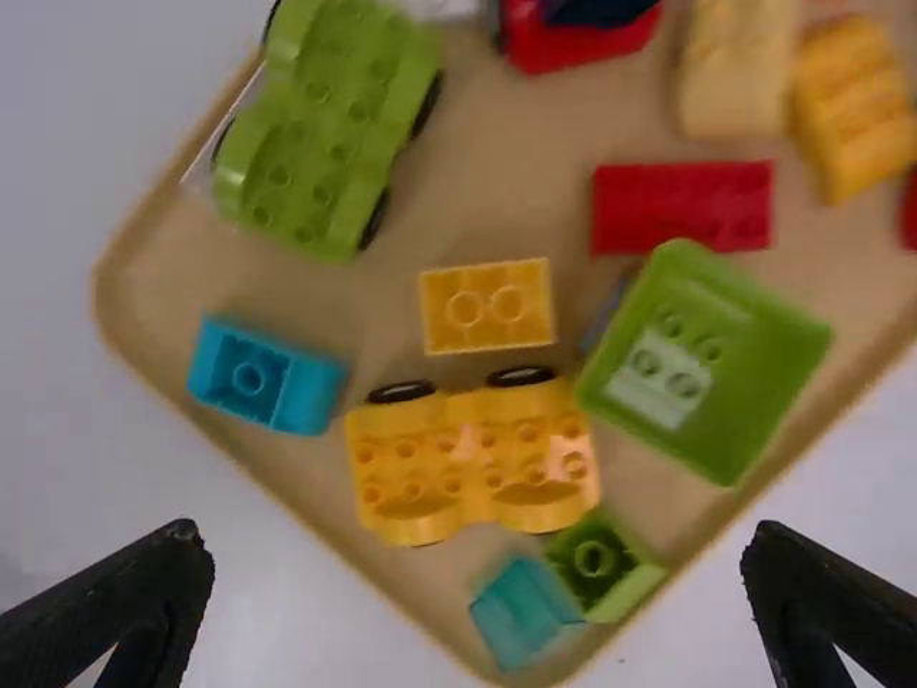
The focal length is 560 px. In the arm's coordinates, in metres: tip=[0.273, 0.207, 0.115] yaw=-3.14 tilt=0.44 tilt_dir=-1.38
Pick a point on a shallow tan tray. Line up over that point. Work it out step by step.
Shallow tan tray: pixel (492, 185)
Where the gripper would land: (500, 431)
Error right in the image ≈ -0.004 m
Error up in the image ≈ 0.099 m
Image right, in the arm's axes = (cos(yaw), sin(yaw)) = (cos(-3.14), sin(-3.14)) = (-1.000, -0.002)
Image up, in the arm's axes = (-sin(yaw), cos(yaw)) = (0.002, -1.000)
Move = error right × image right + error up × image up = -0.004 × (-1.000, -0.002) + 0.099 × (0.002, -1.000) = (0.004, -0.099) m
Target = tip + move = (0.273, 0.207) + (0.004, -0.099) = (0.277, 0.108) m
Length of the move = √(0.004² + (-0.099)²) = 0.099 m
Lined up before moving (within 0.02 m)? 0.099 ≥ 0.02, so no
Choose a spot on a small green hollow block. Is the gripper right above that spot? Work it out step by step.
Small green hollow block: pixel (705, 359)
Where the gripper would land: (500, 431)
Error right in the image ≈ 0.076 m
Error up in the image ≈ 0.028 m
Image right, in the arm's axes = (cos(yaw), sin(yaw)) = (cos(-3.14), sin(-3.14)) = (-1.000, -0.002)
Image up, in the arm's axes = (-sin(yaw), cos(yaw)) = (0.002, -1.000)
Move = error right × image right + error up × image up = 0.076 × (-1.000, -0.002) + 0.028 × (0.002, -1.000) = (-0.076, -0.028) m
Target = tip + move = (0.273, 0.207) + (-0.076, -0.028) = (0.197, 0.179) m
Length of the move = √((-0.076)² + (-0.028)²) = 0.081 m
Lined up (within 0.02 m)? 0.081 ≥ 0.02, so no
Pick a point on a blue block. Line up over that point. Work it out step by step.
Blue block: pixel (281, 387)
Where the gripper would land: (500, 431)
Error right in the image ≈ -0.088 m
Error up in the image ≈ 0.017 m
Image right, in the arm's axes = (cos(yaw), sin(yaw)) = (cos(-3.14), sin(-3.14)) = (-1.000, -0.002)
Image up, in the arm's axes = (-sin(yaw), cos(yaw)) = (0.002, -1.000)
Move = error right × image right + error up × image up = -0.088 × (-1.000, -0.002) + 0.017 × (0.002, -1.000) = (0.088, -0.017) m
Target = tip + move = (0.273, 0.207) + (0.088, -0.017) = (0.361, 0.190) m
Length of the move = √(0.088² + (-0.017)²) = 0.090 m
Lined up before moving (within 0.02 m)? 0.090 ≥ 0.02, so no
